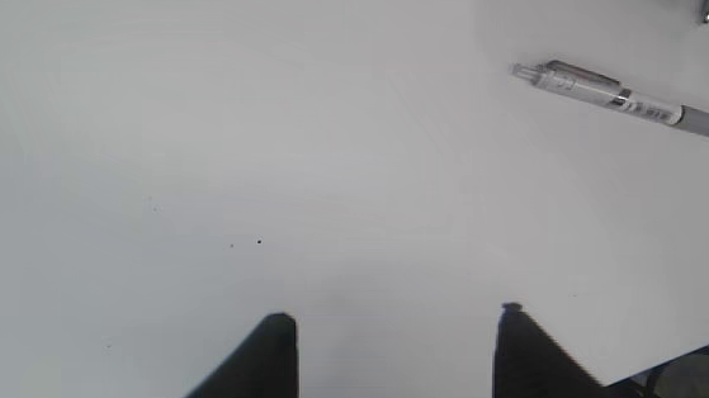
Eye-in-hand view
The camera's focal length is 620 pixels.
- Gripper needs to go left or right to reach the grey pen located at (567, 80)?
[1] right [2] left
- [1] right
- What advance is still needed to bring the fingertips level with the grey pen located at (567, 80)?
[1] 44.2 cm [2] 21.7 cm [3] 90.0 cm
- [2] 21.7 cm
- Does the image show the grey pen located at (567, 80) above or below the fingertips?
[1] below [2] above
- [2] above
